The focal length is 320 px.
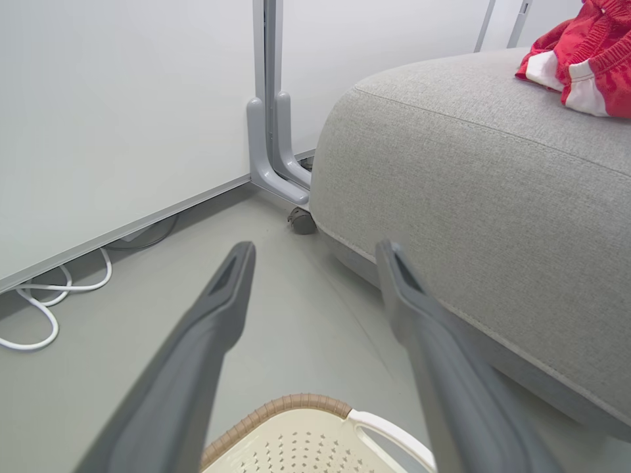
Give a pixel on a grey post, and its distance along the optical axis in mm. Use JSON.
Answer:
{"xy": [273, 151], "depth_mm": 755}

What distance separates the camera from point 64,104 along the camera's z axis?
0.413 metres

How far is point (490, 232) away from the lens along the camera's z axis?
1.062 feet

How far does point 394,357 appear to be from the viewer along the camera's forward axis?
1.596 feet

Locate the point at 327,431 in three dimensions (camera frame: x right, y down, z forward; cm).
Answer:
(1.1, 17.3, 28.4)

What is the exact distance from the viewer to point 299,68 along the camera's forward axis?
68.8cm

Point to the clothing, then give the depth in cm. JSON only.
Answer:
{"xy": [621, 59], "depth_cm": 25.7}

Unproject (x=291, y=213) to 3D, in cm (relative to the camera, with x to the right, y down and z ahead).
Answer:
(-5.1, -5.1, 69.5)

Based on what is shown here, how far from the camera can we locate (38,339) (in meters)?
0.472

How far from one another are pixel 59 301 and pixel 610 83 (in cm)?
77.4

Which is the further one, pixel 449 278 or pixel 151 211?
pixel 151 211

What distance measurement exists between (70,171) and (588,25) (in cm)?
67.1

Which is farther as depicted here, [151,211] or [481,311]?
[151,211]

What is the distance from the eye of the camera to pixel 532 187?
0.944 feet

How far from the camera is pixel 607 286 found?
26.7 cm

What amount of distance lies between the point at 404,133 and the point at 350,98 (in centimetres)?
10.8

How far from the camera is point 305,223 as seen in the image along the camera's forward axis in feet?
2.263

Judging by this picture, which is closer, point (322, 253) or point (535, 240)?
point (535, 240)

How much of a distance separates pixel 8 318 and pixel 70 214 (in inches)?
7.66
